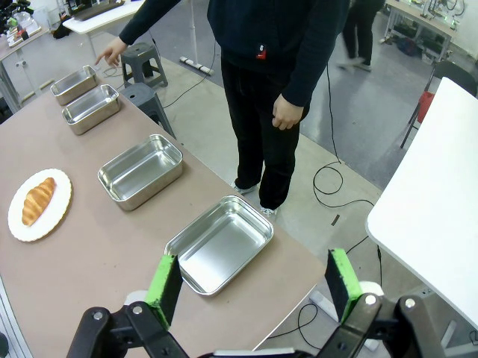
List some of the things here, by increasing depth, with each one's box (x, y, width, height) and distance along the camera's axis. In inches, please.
1. white table: [0, 93, 325, 265]; 20.0 in
2. silver metal tray: [165, 195, 108, 100]; 20.8 in
3. croissant: [22, 178, 33, 48]; 21.4 in
4. white plate: [7, 169, 65, 73]; 21.8 in
5. white table: [366, 78, 112, 250]; 22.4 in
6. silver metal tray: [98, 134, 84, 76]; 24.7 in
7. silver metal tray: [62, 84, 58, 51]; 30.8 in
8. silver metal tray: [51, 66, 47, 39]; 31.7 in
9. white table: [63, 0, 81, 59]; 57.2 in
10. black chair: [400, 60, 78, 88]; 57.5 in
11. gray plastic stool: [121, 83, 55, 56]; 61.4 in
12. gray plastic stool: [121, 43, 47, 45]; 77.3 in

